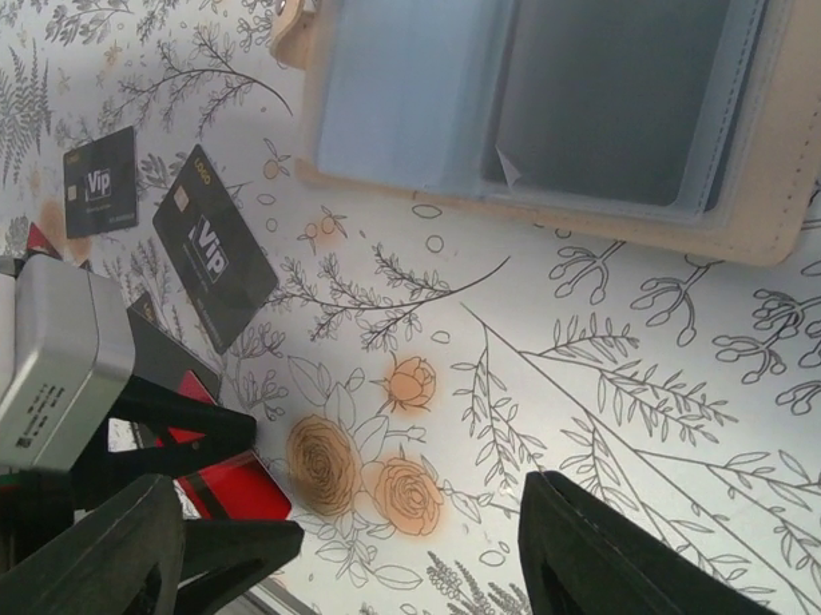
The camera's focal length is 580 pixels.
**To move the larger black card at (217,248) farther from the frame's centre, would a right or left pan of the camera help?
a) left
b) right**
b

**If the camera turned toward the small black card at (98,182) and badly overshot, from which edge of the view would the small black card at (98,182) leave, left or right?
a) right
b) left**
a

